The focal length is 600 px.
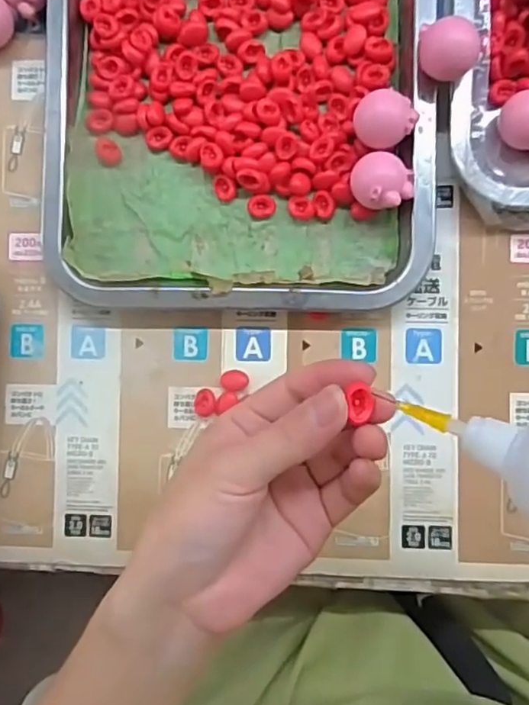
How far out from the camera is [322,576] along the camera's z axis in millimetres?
340

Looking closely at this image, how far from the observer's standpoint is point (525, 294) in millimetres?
338

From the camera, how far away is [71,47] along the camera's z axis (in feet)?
1.08

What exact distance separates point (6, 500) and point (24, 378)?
72 mm

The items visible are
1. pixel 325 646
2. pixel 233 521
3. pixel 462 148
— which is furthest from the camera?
pixel 325 646

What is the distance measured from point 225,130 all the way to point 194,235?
0.197 feet

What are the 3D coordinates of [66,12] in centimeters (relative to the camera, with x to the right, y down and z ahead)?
(-11.0, -18.8, 32.8)

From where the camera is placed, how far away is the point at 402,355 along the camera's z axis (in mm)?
340

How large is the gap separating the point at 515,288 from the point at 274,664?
0.27 metres

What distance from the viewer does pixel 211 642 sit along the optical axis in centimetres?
23.8

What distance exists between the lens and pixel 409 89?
32.5cm

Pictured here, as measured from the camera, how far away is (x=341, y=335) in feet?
1.12

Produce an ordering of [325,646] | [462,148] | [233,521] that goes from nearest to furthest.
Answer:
[233,521] < [462,148] < [325,646]

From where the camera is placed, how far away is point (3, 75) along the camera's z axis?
34.7cm

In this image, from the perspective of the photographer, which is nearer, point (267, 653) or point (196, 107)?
point (196, 107)

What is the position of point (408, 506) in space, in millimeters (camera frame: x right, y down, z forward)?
(80, 86, 338)

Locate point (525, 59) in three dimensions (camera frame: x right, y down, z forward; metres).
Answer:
(0.139, -0.156, 0.322)

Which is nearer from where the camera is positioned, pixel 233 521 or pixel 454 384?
pixel 233 521

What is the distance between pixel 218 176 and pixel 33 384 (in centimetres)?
16.0

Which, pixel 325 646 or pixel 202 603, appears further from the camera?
pixel 325 646

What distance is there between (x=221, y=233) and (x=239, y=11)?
125 millimetres

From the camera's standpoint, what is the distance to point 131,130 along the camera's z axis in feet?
1.11

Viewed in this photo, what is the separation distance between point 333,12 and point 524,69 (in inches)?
4.30
